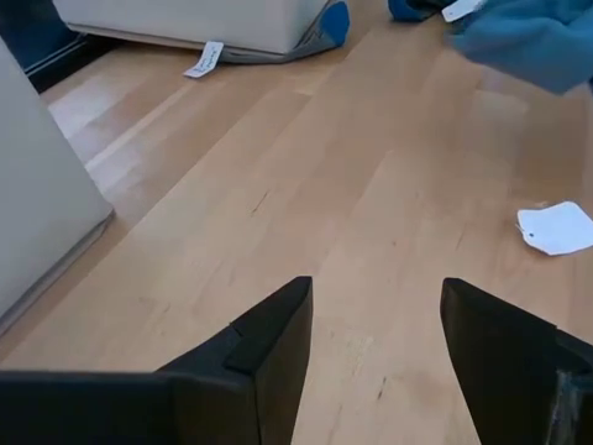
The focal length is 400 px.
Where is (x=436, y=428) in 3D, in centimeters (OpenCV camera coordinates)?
(6.6, 9.7, 18.2)

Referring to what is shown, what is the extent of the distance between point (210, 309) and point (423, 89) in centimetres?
28.1

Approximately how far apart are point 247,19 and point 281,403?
41.7cm

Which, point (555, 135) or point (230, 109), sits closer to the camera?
point (555, 135)

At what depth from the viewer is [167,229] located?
0.294 m

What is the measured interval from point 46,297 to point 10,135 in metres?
0.104

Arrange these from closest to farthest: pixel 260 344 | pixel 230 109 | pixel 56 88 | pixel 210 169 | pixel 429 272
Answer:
pixel 260 344, pixel 429 272, pixel 210 169, pixel 230 109, pixel 56 88

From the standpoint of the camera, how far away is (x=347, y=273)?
0.810ft

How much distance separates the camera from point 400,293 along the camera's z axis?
232 mm

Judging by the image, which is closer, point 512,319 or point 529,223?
point 512,319

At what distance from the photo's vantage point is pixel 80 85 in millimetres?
464

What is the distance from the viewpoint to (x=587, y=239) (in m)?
0.235

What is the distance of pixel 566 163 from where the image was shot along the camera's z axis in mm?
284

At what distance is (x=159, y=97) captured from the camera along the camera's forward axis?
42.6 centimetres

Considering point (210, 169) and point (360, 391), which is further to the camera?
point (210, 169)

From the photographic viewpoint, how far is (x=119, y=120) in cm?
40.3

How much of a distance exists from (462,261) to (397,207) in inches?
2.39

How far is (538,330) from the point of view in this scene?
0.225ft

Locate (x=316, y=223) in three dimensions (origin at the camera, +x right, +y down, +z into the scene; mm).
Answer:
(15, 1, 279)

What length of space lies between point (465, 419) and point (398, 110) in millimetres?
262

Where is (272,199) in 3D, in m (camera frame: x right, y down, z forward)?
(-0.017, -0.017, 0.301)

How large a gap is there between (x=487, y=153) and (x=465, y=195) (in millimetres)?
53

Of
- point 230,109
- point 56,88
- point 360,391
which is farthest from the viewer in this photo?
point 56,88
